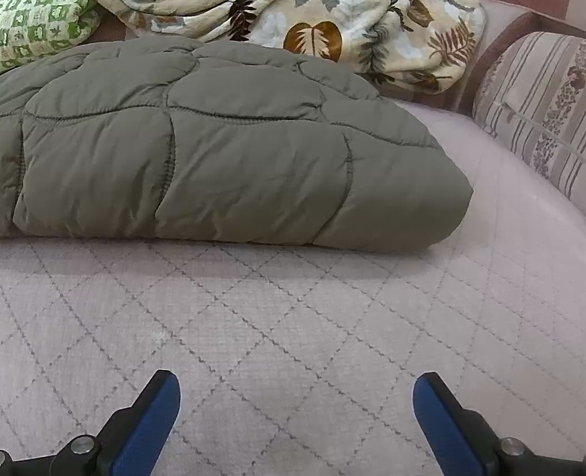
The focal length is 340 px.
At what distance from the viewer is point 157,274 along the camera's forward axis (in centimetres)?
19.1

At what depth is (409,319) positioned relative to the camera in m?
0.195

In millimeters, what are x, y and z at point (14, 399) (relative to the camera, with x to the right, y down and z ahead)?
(-139, 73, 112)

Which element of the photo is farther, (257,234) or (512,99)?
(512,99)

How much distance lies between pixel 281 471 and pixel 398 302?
0.411 ft

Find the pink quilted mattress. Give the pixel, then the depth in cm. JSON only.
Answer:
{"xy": [291, 332], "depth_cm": 17.5}

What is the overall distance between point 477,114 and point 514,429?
0.744m

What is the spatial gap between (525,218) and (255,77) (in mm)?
338

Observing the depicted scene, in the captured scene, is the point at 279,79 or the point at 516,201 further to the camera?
the point at 516,201

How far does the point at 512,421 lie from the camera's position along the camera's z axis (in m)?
0.147

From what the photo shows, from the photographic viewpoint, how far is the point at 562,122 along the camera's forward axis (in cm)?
46.3

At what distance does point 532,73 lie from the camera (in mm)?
533

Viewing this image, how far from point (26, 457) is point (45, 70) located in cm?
26.1

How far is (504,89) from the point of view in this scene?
23.77 inches

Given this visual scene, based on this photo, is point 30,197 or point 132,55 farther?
point 132,55

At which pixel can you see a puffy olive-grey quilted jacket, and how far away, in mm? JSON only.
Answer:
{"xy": [169, 148], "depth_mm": 169}

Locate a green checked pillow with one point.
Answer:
(8, 31)

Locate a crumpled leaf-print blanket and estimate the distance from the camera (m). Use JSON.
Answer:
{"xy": [291, 4], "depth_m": 0.569}

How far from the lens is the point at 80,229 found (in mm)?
176

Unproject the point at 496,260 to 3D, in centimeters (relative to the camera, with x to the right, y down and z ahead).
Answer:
(17.8, 1.5, 26.2)

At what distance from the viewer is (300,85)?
0.773 ft
